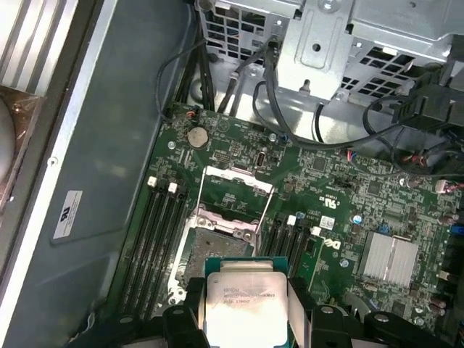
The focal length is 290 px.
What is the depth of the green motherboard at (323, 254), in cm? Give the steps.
Real size ≈ 30.3 cm
Edge pixels: (136, 206), (438, 284)
Apparent size = √((438 − 136)² + (284 − 206)²) = 312 px
Depth = focal length × real size / apparent size = 290 × 30.3 / 312 = 28.2 cm
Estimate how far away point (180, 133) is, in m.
0.289
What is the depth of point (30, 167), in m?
0.137
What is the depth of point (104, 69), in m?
0.153
